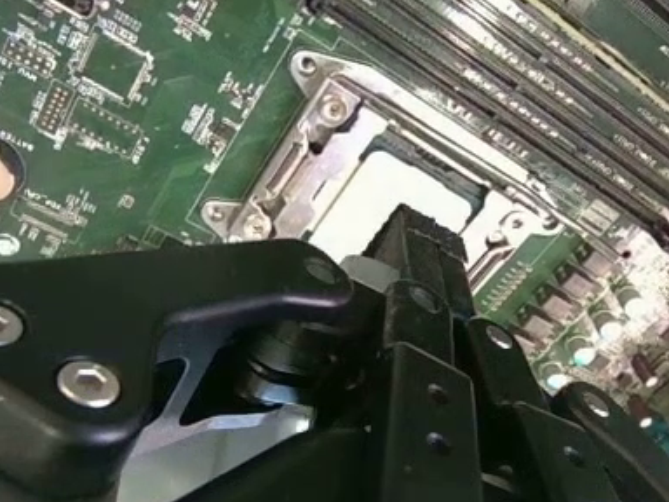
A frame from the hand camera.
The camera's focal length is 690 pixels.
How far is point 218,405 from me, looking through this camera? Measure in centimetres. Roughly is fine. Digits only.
11
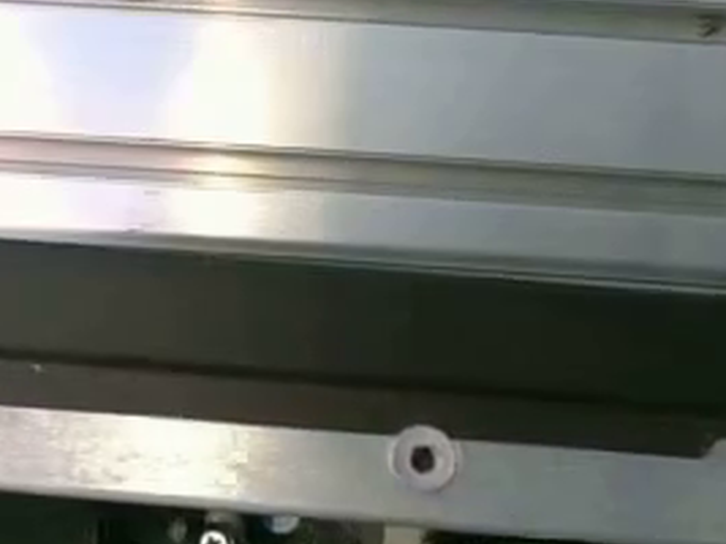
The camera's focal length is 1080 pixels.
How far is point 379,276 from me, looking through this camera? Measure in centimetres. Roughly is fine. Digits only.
8
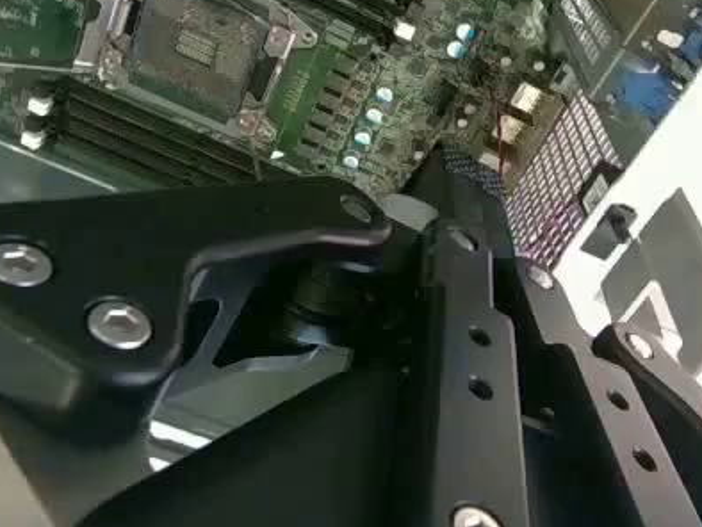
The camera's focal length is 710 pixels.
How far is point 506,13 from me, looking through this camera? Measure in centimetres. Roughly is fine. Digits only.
32
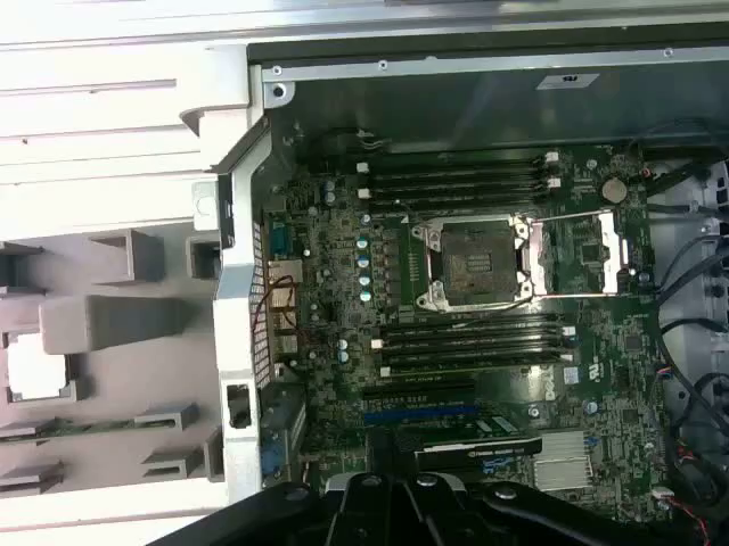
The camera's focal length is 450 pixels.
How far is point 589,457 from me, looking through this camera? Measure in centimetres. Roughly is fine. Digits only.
35
